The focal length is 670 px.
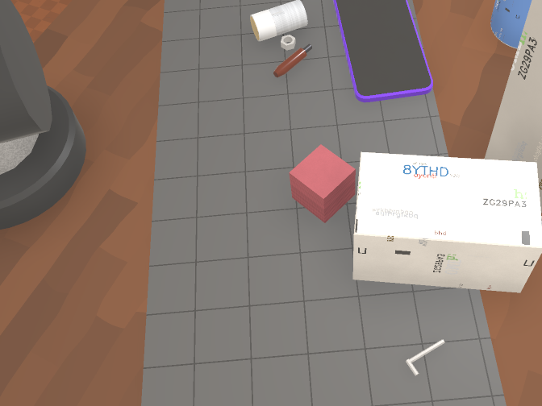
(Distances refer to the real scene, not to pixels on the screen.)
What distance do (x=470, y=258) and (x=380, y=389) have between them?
0.110 m

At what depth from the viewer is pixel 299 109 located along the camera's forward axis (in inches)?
23.63

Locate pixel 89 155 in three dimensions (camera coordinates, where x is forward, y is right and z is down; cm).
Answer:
(59.5, -16.0, -4.1)

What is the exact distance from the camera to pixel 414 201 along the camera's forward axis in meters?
0.454

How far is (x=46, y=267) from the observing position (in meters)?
0.539

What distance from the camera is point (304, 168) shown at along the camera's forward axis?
0.520m

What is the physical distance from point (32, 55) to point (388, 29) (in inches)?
12.54

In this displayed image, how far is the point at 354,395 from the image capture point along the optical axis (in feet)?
1.510

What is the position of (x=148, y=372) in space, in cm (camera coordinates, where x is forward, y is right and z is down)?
(48.4, -8.8, 12.2)

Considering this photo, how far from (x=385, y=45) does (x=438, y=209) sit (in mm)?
229

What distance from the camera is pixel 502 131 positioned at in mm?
501

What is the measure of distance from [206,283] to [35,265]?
0.461ft

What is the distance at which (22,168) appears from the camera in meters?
0.550

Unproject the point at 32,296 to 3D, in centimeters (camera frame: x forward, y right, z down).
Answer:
(52.7, -18.5, 7.2)

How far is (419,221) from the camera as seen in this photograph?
446 mm

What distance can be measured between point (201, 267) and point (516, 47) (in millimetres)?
353

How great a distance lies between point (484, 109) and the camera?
1.908ft
